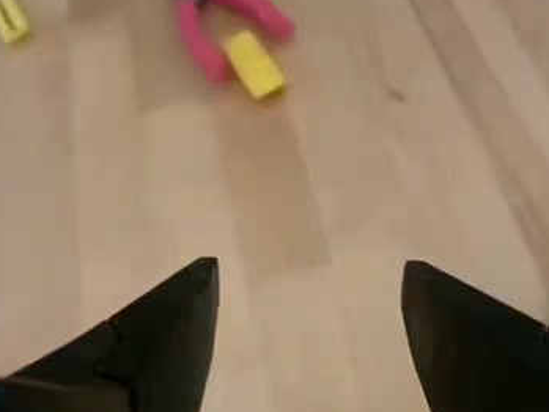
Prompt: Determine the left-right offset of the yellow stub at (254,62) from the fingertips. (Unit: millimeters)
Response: My estimate is 16 mm left.

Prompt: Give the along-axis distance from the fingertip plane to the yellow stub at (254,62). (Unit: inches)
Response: Looks like 9.1 in.

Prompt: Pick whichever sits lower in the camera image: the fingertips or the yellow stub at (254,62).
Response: The fingertips are lower in the camera image.

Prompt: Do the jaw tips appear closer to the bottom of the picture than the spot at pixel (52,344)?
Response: No.

